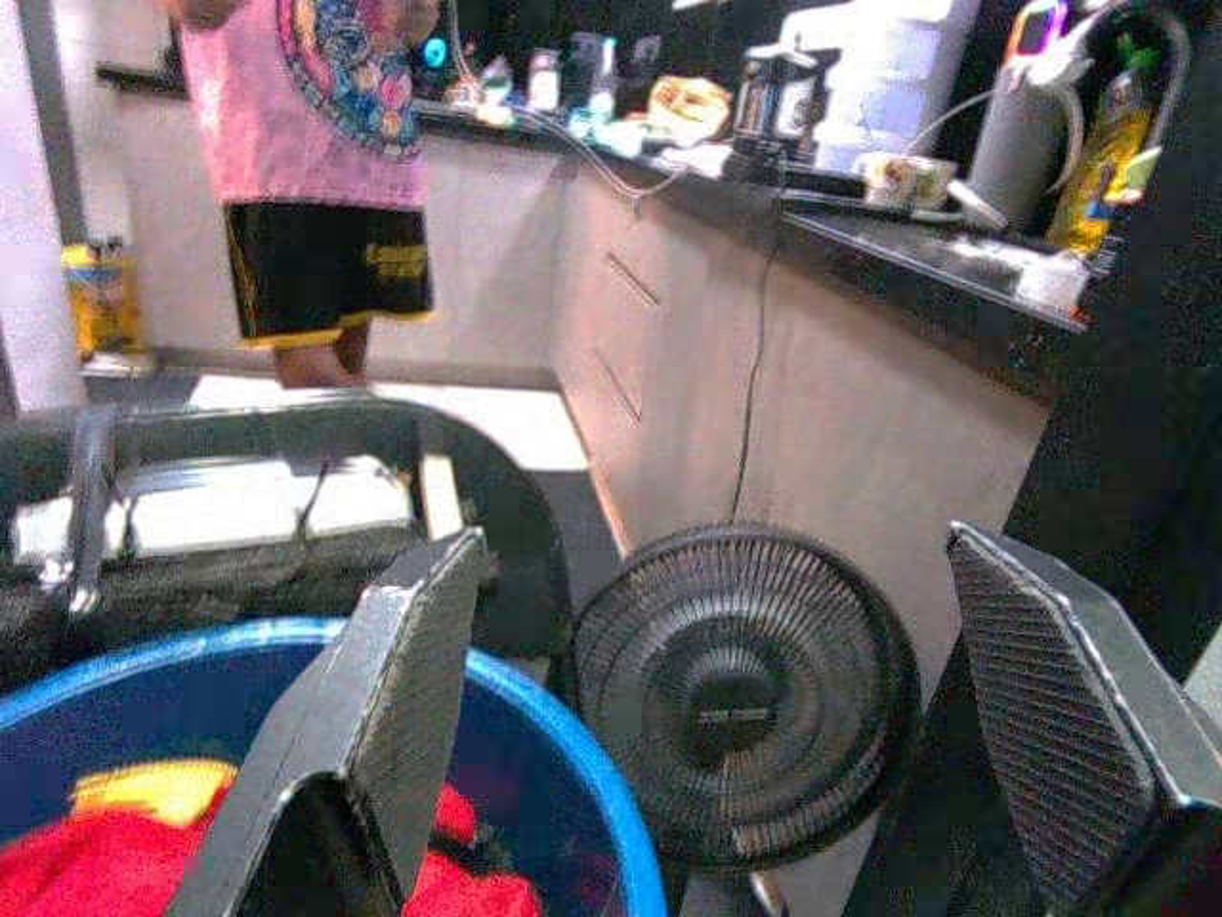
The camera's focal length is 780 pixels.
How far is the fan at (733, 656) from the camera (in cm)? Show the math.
Actual span ≈ 30.9 cm
Endpoints: (667, 539), (837, 838)
Span in the image = √((837 - 667)² + (838 - 539)²) = 344 px
Distance = focal length × actual span / span in the image = 780 × 30.9 / 344 = 70.1 cm
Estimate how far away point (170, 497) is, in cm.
42.5
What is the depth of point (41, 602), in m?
0.363
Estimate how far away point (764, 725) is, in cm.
69.2
